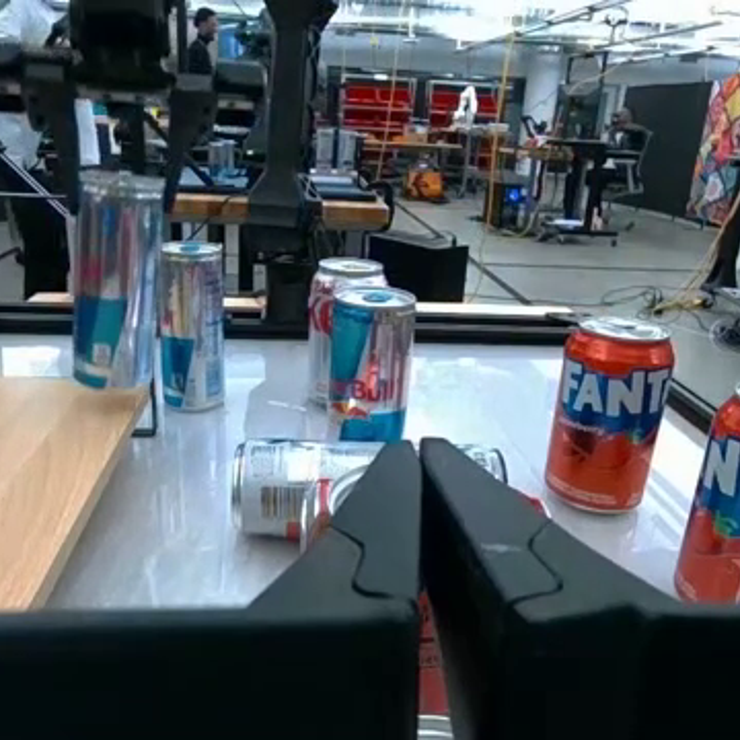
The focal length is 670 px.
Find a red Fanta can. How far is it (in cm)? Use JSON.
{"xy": [617, 348], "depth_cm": 41.1}
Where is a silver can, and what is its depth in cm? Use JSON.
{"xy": [118, 223], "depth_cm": 41.4}
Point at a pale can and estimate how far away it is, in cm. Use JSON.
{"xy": [375, 311], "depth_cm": 41.7}
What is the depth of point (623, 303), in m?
3.373
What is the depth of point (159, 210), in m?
0.429
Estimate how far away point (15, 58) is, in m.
0.392
